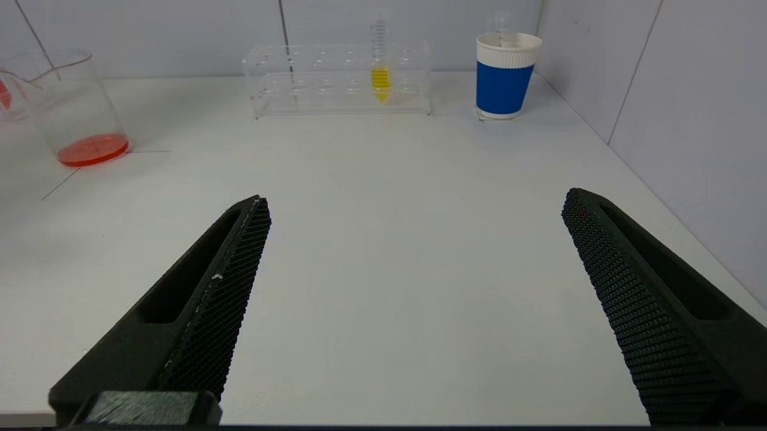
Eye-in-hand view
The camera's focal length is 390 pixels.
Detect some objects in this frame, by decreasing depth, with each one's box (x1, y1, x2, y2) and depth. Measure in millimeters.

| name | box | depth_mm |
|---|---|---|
| clear test tube rack | [243, 41, 432, 119] | 542 |
| clear plastic tube | [370, 9, 392, 104] | 506 |
| blue paper cup | [476, 32, 542, 120] | 451 |
| clear plastic beaker | [0, 50, 129, 167] | 384 |

